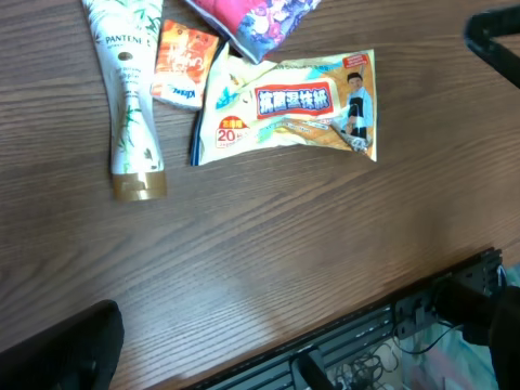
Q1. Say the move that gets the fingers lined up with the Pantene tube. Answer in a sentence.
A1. Adjust 6.2 in left and 3.0 in up.

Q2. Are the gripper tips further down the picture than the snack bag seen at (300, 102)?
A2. Yes.

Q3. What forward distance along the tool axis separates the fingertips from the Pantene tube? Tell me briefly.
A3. 10.9 in forward.

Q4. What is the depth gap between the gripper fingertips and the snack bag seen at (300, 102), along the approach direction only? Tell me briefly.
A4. 12.6 in in the pointing direction.

